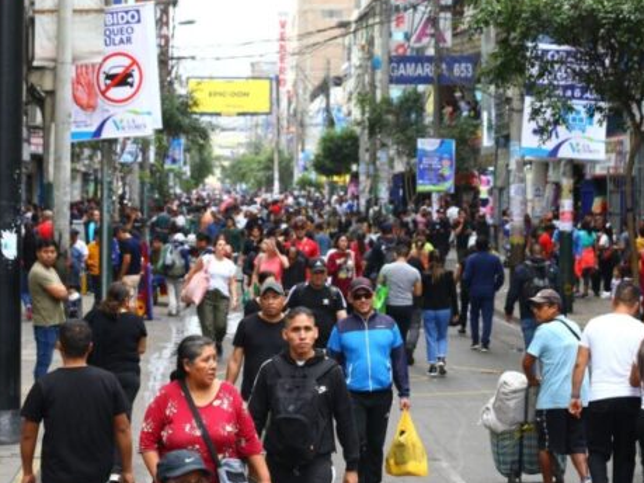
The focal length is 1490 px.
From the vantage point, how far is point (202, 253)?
20206 mm

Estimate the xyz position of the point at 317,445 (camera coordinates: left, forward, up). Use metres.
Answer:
(0.02, 7.97, -1.09)

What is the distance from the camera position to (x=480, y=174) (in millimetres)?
52910

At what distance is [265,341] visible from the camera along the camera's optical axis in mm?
10094

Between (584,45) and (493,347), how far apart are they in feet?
15.2

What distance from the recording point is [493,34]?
4895cm

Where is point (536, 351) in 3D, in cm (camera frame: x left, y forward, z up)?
(-155, 1078, -80)

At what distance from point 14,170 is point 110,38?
385 inches

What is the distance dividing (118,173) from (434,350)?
2782 cm

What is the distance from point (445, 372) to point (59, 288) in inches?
240

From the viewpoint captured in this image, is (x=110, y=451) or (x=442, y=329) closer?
(x=110, y=451)

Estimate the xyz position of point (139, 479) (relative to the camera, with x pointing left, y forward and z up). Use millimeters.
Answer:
(1448, 11789, -1888)

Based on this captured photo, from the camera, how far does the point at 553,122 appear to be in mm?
21293

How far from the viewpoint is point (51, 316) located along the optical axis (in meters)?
14.3

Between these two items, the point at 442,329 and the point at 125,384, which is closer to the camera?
the point at 125,384

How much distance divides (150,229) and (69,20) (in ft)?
43.3

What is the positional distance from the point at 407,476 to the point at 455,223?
2761 centimetres

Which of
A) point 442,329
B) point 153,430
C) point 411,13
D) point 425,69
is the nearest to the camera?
point 153,430

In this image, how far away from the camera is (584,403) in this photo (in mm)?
10543

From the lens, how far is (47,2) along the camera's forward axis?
2008cm

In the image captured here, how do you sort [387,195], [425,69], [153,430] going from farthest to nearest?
[387,195] → [425,69] → [153,430]

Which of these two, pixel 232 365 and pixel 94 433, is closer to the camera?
pixel 94 433

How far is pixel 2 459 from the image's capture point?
38.6 feet
